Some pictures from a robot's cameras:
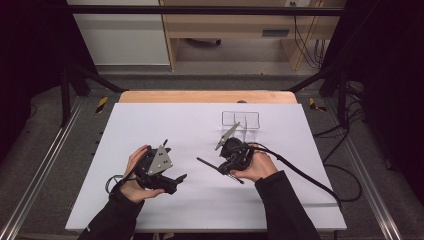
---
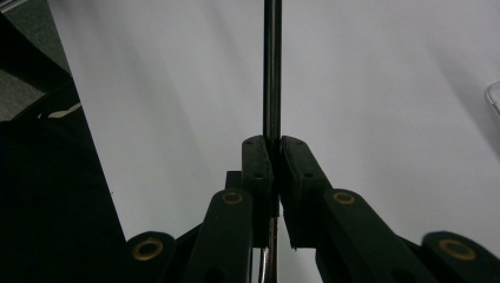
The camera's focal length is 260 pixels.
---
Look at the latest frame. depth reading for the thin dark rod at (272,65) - 3.4 inches
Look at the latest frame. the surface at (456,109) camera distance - 7.5 inches
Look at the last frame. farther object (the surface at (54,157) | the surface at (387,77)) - the surface at (54,157)
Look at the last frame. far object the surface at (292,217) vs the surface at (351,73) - the surface at (351,73)
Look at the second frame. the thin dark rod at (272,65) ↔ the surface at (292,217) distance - 2.0 inches
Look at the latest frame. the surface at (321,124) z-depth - 8.0 inches
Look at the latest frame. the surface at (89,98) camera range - 9.0 inches
